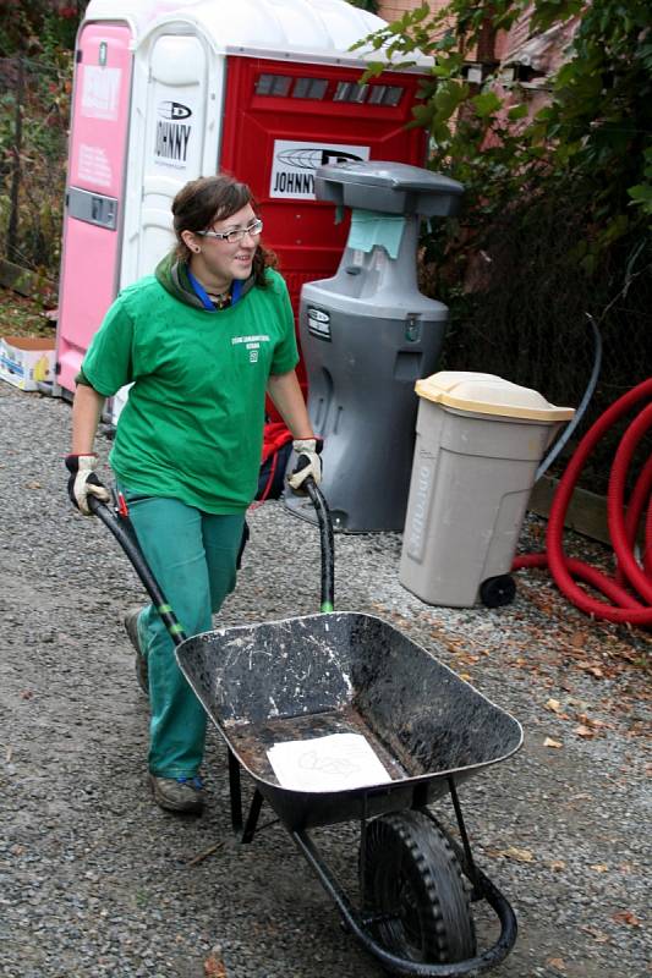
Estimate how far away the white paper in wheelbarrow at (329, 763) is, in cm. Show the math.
Opposite edges: (272, 772), (378, 757)
Physical size ≈ 29.2 cm
Size in the image = √((378 − 272)² + (772 − 757)²) = 107 px
Focal length ≈ 1310 px
Distance from the camera = focal length × physical size / size in the image = 1310 × 29.2 / 107 = 357.5 cm
